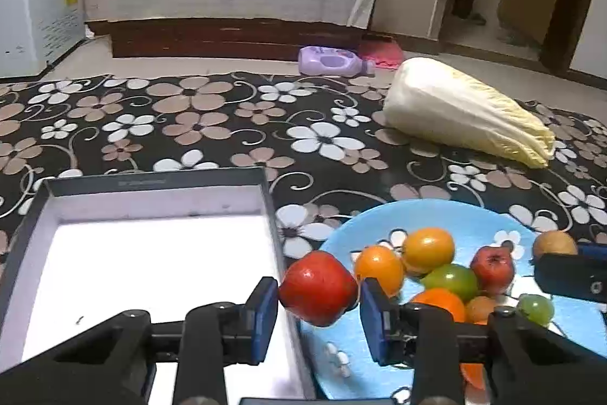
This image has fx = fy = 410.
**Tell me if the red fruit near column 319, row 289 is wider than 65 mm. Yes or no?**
no

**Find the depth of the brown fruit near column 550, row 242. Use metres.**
about 0.168 m

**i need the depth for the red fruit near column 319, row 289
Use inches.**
about 5.8 in

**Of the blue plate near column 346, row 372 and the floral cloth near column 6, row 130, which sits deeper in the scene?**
the floral cloth

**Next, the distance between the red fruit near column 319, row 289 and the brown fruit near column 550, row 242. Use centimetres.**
about 11.2 cm

